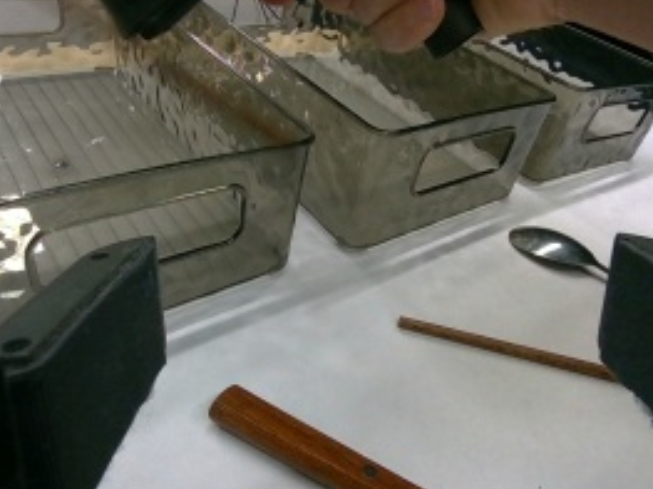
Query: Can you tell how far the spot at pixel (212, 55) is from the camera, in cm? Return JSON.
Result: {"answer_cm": 28.5}
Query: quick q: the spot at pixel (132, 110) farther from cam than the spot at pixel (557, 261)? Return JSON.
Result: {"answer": true}
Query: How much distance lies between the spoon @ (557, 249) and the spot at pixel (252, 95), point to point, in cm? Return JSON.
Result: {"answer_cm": 20.6}
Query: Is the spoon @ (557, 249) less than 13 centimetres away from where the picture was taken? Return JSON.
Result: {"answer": false}
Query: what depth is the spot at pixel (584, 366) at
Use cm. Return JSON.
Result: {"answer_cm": 25.7}
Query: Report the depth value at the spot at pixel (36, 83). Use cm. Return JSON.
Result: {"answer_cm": 38.3}
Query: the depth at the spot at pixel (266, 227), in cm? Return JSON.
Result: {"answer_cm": 24.9}
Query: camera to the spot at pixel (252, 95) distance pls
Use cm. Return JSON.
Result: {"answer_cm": 26.4}
